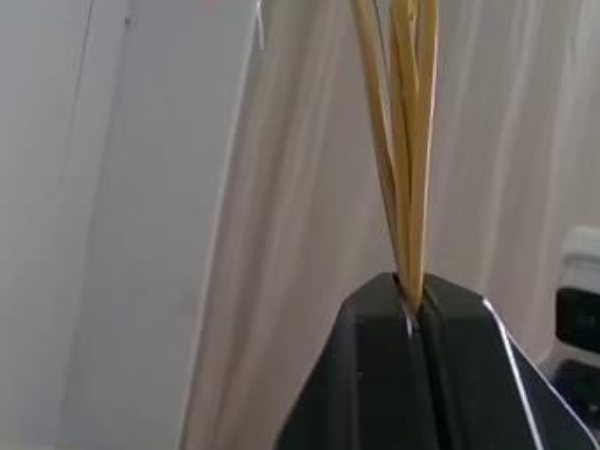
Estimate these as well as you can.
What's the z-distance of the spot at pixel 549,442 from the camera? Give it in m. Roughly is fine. Close to 0.06 meters.
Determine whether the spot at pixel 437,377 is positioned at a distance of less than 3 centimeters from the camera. No.
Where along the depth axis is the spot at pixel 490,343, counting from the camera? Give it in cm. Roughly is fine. The spot at pixel 490,343 sits about 7 centimeters away.
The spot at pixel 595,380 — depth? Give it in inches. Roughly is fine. Maybe 10 inches.
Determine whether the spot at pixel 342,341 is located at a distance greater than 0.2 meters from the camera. No.
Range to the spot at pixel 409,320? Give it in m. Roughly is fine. It's roughly 0.08 meters from the lens.
